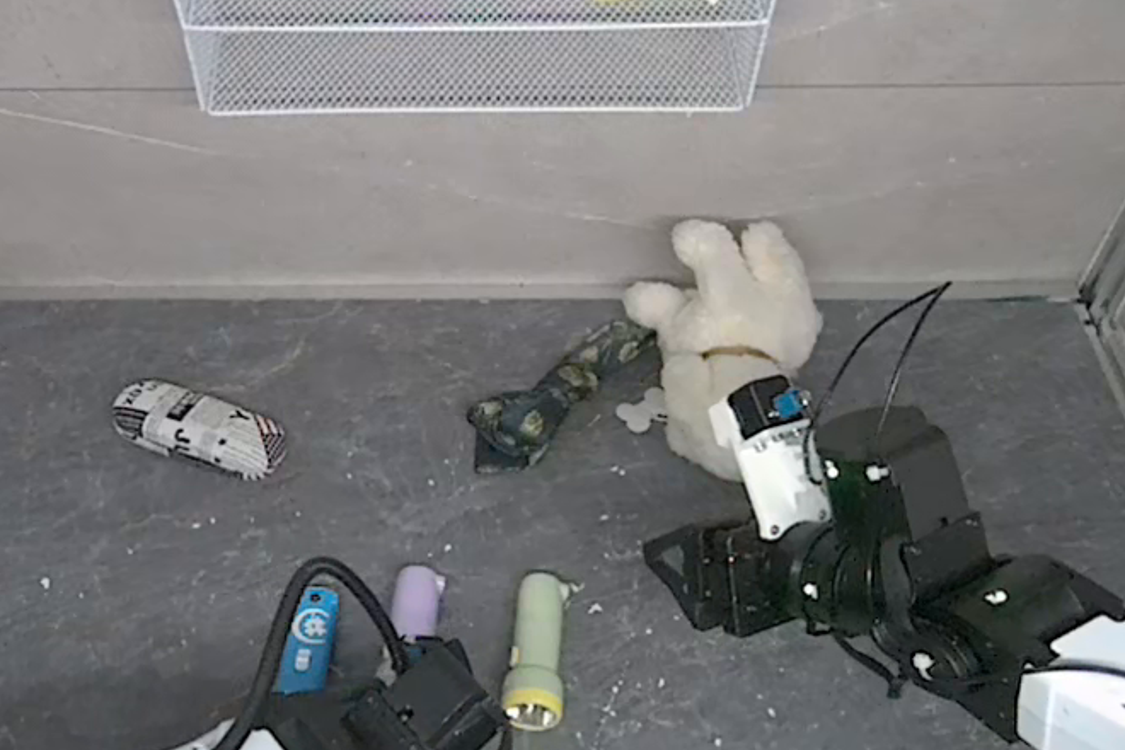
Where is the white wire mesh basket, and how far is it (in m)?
(561, 2), 0.913 m
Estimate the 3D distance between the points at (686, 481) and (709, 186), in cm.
28.8
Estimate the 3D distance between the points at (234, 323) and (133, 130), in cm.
20.8
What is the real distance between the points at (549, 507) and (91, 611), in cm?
39.3
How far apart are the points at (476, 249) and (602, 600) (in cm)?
38.1
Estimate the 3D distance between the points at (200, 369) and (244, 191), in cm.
17.3
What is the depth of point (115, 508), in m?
1.078
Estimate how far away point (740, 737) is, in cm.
94.1
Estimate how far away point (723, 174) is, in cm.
116.2
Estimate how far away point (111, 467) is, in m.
1.102
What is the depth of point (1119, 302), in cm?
125.3
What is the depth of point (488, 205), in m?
1.190
